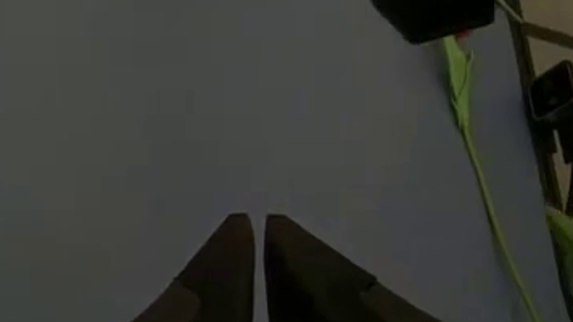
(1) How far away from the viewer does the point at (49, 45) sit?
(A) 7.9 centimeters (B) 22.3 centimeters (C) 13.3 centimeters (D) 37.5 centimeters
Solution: D
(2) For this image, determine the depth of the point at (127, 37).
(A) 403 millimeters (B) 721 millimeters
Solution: A
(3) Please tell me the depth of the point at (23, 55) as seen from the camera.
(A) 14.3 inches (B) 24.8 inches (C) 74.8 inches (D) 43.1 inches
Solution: A
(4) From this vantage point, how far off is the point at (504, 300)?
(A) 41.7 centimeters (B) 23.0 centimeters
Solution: A
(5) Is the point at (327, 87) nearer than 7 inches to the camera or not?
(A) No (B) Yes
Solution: A
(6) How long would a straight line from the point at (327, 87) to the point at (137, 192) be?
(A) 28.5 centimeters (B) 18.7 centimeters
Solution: B
